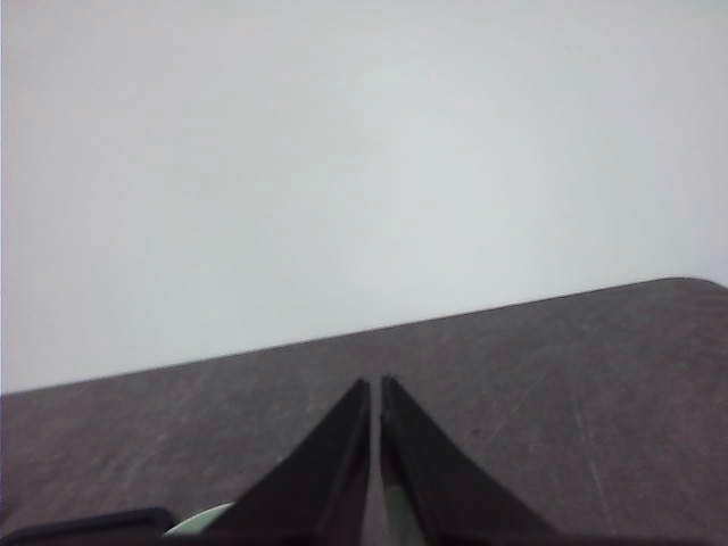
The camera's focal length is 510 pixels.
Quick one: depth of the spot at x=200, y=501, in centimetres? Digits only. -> 46
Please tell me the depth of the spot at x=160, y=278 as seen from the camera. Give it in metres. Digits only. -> 0.74
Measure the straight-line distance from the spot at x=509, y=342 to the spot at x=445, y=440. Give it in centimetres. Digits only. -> 58
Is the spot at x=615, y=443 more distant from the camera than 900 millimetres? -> No.
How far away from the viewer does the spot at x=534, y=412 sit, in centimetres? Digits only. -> 50
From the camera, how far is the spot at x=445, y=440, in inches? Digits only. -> 4
